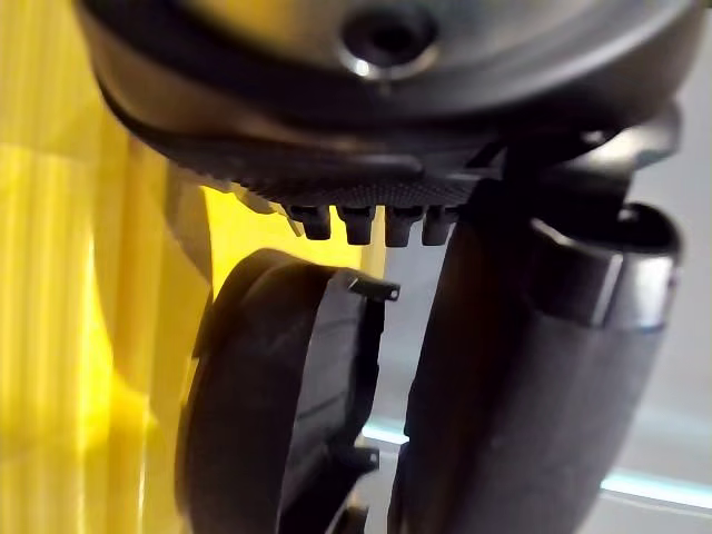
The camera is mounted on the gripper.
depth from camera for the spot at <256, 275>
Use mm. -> The distance between the lens and the spot at <256, 275> is 130 millimeters.
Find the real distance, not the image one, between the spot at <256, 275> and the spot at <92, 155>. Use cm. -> The distance from the spot at <256, 275> to the spot at <92, 155> is 6 centimeters.
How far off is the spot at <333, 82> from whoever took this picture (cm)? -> From the viewpoint of this photo, the spot at <333, 82> is 4 centimeters away.
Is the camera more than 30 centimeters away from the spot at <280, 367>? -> No.
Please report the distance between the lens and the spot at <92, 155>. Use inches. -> The distance between the lens and the spot at <92, 155> is 3 inches.
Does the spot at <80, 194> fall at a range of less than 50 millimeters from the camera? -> No.
